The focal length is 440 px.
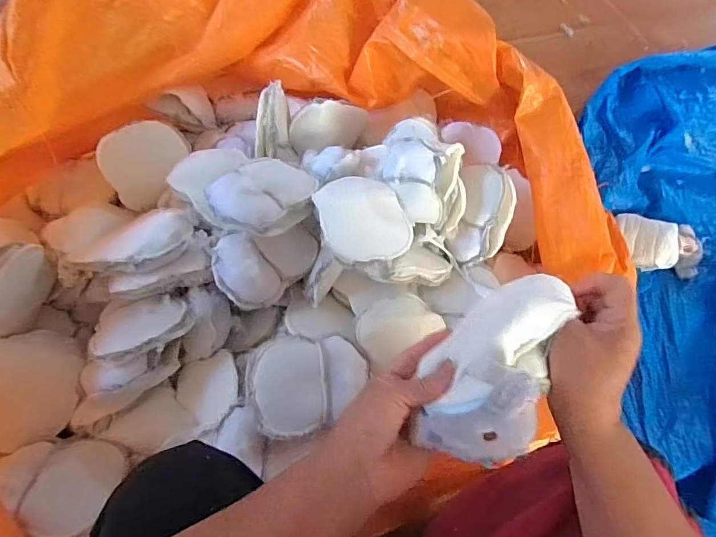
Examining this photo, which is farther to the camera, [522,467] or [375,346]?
[375,346]

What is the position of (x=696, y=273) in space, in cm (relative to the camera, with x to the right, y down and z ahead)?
(70.3, 1.2, 86.7)

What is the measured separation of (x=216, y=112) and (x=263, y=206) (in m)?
0.455

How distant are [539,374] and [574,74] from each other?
123.5 centimetres

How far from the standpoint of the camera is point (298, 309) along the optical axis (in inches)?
29.45

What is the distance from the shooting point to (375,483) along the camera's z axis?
0.319 meters

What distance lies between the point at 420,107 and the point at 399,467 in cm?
85.7

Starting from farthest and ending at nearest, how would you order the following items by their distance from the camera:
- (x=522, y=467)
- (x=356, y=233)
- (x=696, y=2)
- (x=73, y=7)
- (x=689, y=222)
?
1. (x=696, y=2)
2. (x=689, y=222)
3. (x=73, y=7)
4. (x=356, y=233)
5. (x=522, y=467)

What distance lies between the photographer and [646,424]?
722 millimetres

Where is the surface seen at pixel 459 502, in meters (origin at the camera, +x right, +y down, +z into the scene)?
(0.107, 0.246, 0.456)

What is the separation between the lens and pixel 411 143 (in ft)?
2.326

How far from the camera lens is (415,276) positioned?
74.2 cm

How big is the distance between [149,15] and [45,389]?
73.2cm

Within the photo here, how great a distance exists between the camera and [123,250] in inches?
26.44

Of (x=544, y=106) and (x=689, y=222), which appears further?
(x=689, y=222)

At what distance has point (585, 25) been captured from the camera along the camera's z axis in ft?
4.153

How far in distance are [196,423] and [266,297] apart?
219 mm

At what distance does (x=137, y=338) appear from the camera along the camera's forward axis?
673mm

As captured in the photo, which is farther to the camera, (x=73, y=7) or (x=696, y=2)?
(x=696, y=2)

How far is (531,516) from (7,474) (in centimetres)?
66.2

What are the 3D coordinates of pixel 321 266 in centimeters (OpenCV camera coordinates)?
(-5.5, -0.3, 70.0)

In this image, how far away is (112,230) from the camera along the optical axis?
2.561ft

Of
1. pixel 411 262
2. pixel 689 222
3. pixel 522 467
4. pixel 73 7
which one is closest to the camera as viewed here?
pixel 522 467
